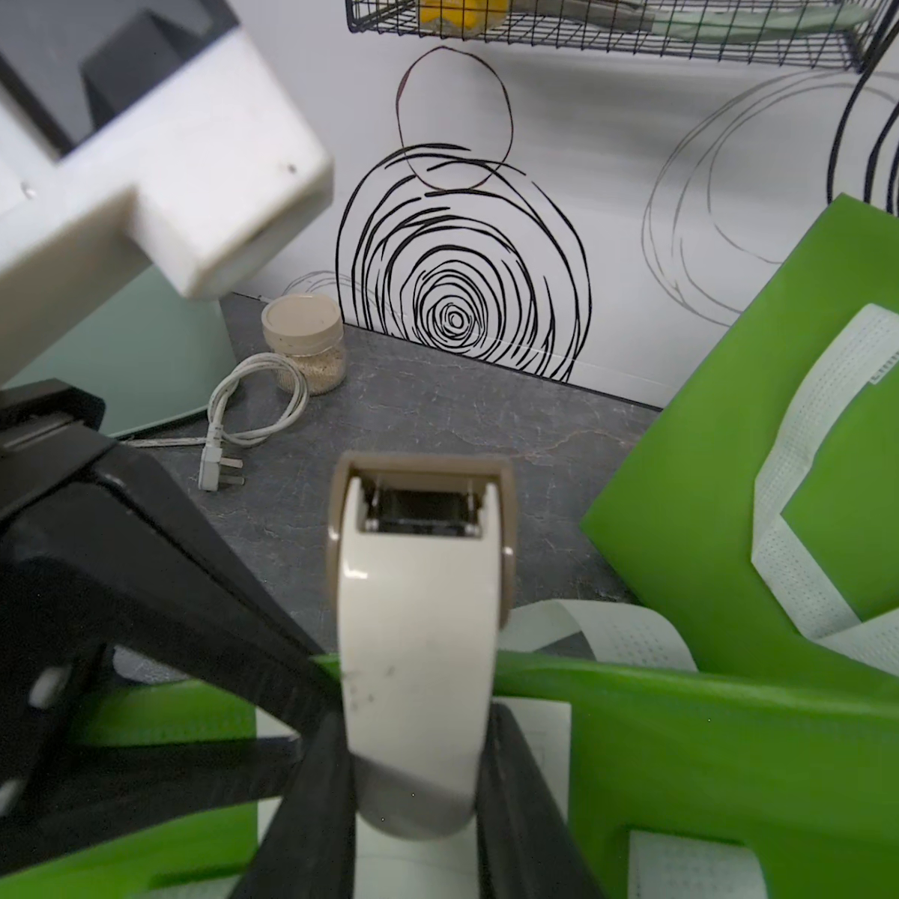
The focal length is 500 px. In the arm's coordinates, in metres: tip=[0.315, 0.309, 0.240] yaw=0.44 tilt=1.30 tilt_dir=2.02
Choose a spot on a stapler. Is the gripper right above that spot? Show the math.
Stapler: at (418, 622)
Going straight down, the gripper lands at: (415, 734)
Gap right in the image ≈ 0.002 m
Gap up in the image ≈ -0.001 m
Image right, in the arm's axes = (cos(yaw), sin(yaw)) = (cos(0.44), sin(0.44)) = (0.905, 0.426)
Image up, in the arm's axes = (-sin(yaw), cos(yaw)) = (-0.426, 0.905)
Move = gap right · image right + gap up · image up = 0.002 · (0.905, 0.426) + (-0.001) · (-0.426, 0.905) = (0.002, 0.000) m
Target = tip + move = (0.315, 0.309) + (0.002, 0.000) = (0.317, 0.309) m
Distance to move = √(0.002² + 0.000²) = 0.002 m
Lined up (within 0.02 m)? 0.002 < 0.02, so yes
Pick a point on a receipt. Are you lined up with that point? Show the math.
Receipt: at (548, 724)
Going straight down, the gripper lands at: (415, 734)
Gap right in the image ≈ 0.029 m
Gap up in the image ≈ 0.007 m
Image right, in the arm's axes = (cos(yaw), sin(yaw)) = (cos(0.44), sin(0.44)) = (0.905, 0.426)
Image up, in the arm's axes = (-sin(yaw), cos(yaw)) = (-0.426, 0.905)
Move = gap right · image right + gap up · image up = 0.029 · (0.905, 0.426) + 0.007 · (-0.426, 0.905) = (0.023, 0.019) m
Target = tip + move = (0.315, 0.309) + (0.023, 0.019) = (0.338, 0.328) m
Distance to move = √(0.023² + 0.019²) = 0.030 m
Lined up (within 0.02 m)? 0.030 ≥ 0.02, so no
